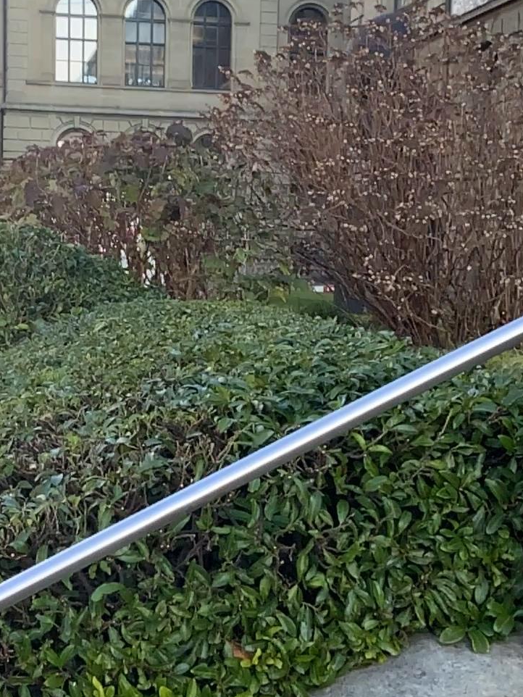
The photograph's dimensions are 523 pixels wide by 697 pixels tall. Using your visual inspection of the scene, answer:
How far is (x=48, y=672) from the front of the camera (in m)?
2.86

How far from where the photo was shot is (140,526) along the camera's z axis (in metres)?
2.43

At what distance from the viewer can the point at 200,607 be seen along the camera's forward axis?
2.88 meters

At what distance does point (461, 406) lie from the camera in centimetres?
318

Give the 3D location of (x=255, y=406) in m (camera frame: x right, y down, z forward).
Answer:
(-0.02, 0.18, 3.46)

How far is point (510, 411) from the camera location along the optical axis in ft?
10.5

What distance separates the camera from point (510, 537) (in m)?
3.21

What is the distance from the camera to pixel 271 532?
9.71 ft

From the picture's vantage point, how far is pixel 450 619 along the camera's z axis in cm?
304

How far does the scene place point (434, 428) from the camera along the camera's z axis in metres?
3.13
